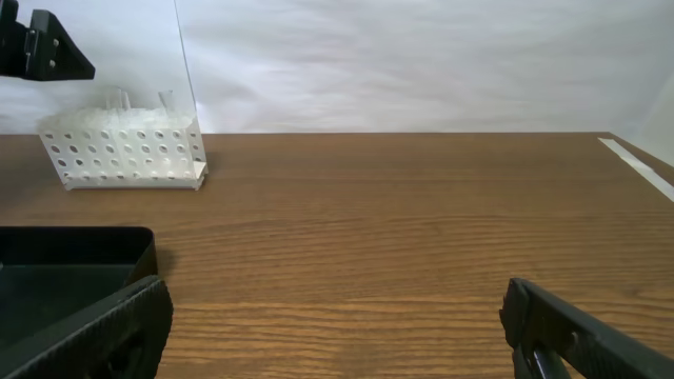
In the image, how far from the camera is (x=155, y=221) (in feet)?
1.321

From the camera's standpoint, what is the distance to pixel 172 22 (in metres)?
0.523

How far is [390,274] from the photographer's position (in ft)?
1.118

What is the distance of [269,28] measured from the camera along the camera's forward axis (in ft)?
1.759

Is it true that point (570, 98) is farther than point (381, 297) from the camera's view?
Yes

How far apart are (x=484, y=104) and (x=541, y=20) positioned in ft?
0.501

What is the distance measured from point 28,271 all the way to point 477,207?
1.618ft

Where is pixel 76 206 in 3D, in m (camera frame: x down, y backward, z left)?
(0.017, -0.423, 0.324)

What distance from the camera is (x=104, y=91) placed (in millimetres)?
570

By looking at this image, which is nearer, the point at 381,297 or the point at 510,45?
the point at 381,297

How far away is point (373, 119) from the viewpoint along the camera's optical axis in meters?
0.626

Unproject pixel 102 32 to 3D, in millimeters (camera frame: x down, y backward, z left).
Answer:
(-247, -523, 361)

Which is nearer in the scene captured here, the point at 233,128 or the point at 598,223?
the point at 598,223

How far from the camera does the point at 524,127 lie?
65.4cm

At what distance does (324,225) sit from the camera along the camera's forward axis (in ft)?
1.322

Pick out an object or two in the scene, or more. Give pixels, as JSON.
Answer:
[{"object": "test tube", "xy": [116, 102]}]

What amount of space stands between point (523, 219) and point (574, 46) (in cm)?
36.5

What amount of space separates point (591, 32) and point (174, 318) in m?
0.730
